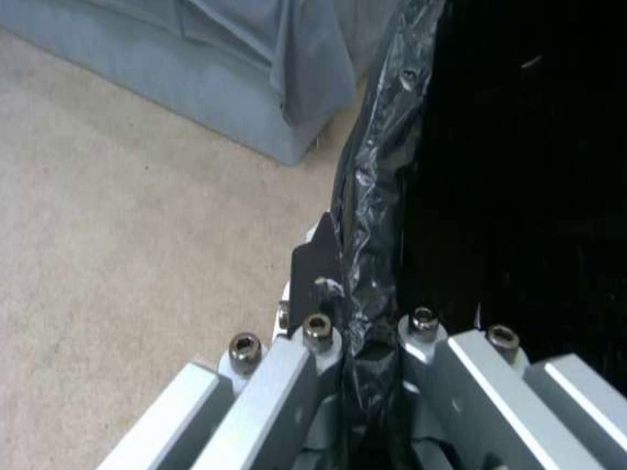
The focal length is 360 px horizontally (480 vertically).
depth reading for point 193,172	0.726 m
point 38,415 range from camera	0.469 m
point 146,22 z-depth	0.697 m
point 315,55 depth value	0.552 m
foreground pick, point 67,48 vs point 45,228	Point 45,228
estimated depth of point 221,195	0.688 m
